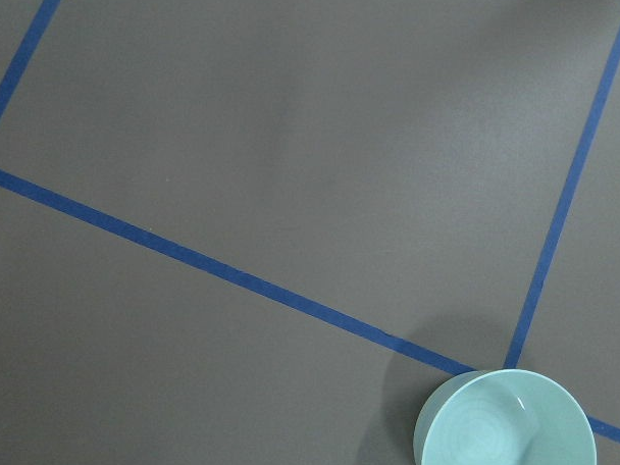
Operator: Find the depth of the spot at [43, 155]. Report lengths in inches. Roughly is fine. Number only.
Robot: 12
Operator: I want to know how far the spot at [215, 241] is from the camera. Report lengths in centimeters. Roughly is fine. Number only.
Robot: 33
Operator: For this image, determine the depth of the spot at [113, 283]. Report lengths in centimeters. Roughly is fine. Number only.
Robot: 31
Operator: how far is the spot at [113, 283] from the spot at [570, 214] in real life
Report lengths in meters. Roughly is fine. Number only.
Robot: 0.34
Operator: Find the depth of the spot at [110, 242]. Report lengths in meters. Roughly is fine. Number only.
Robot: 0.32
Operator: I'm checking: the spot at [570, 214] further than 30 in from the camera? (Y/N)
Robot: N
